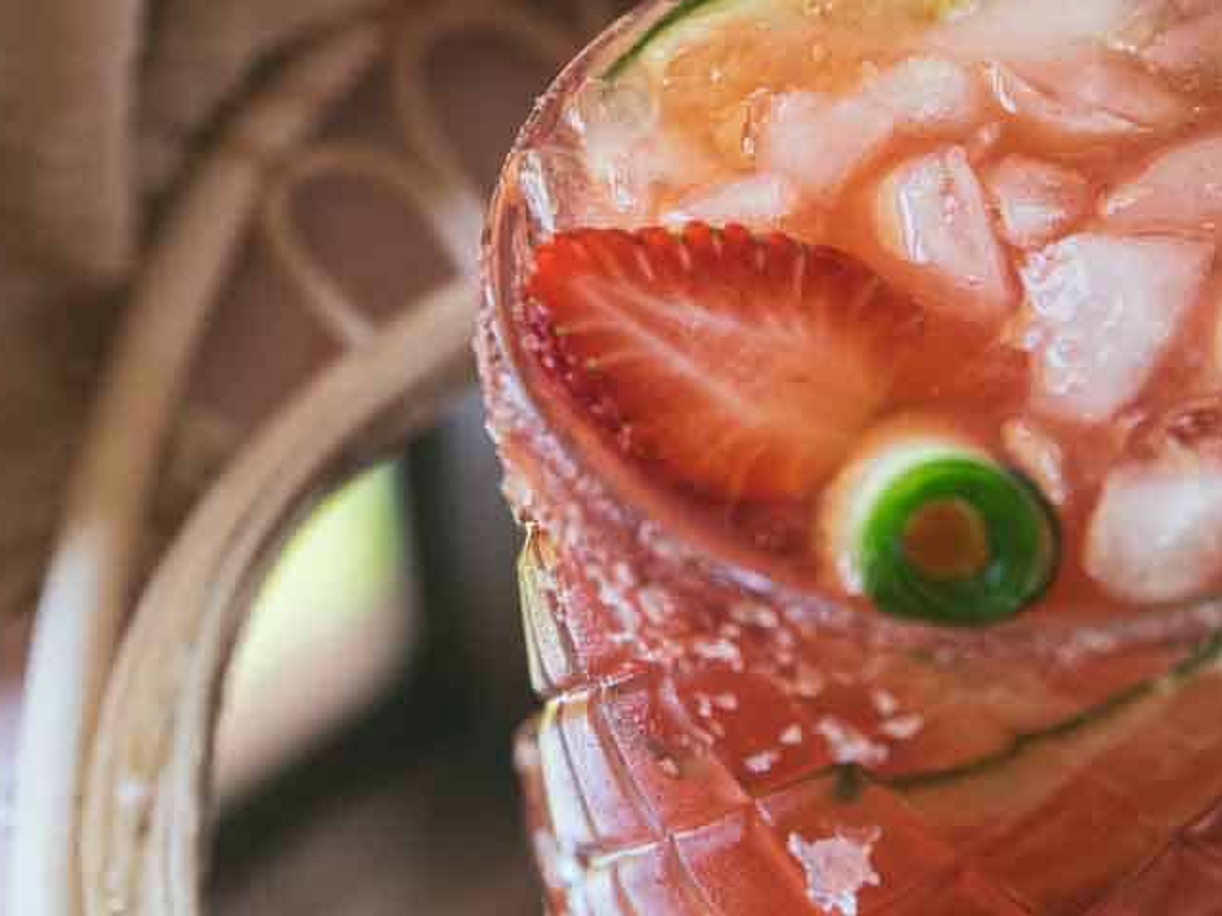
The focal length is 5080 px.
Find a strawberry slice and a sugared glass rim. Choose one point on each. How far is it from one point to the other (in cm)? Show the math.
Strawberry slice: pixel (725, 352), depth ~ 41.5 cm
Sugared glass rim: pixel (1027, 626), depth ~ 39.9 cm
Gap in the image plane ~ 3.2 cm
Depth gap = 41.5 - 39.9 = 1.6 cm
Distance = sqrt(gap in the image plane**2 + depth gap**2) = sqrt(3.2**2 + 1.6**2) = 3.6 cm
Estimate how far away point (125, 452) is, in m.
0.521
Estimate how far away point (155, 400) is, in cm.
52.8
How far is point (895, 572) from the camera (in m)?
0.403
